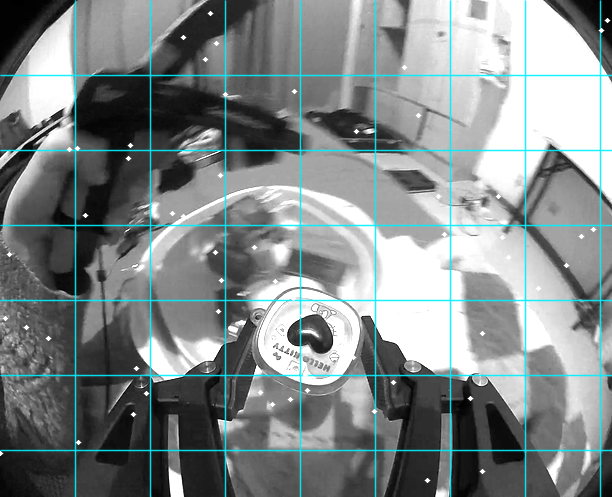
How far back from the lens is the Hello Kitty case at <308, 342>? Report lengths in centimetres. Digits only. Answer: 8.8
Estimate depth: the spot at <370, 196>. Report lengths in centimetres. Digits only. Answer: 36.4
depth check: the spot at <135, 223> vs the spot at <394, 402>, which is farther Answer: spot at <135, 223>
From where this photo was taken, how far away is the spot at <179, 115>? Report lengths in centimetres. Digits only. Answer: 10.0
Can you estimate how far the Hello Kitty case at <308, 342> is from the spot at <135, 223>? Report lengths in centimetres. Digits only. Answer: 36.4
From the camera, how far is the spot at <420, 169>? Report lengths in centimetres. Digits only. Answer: 146.6
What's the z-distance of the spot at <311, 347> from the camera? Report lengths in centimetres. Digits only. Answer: 8.8
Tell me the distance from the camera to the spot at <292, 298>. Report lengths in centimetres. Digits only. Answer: 10.2
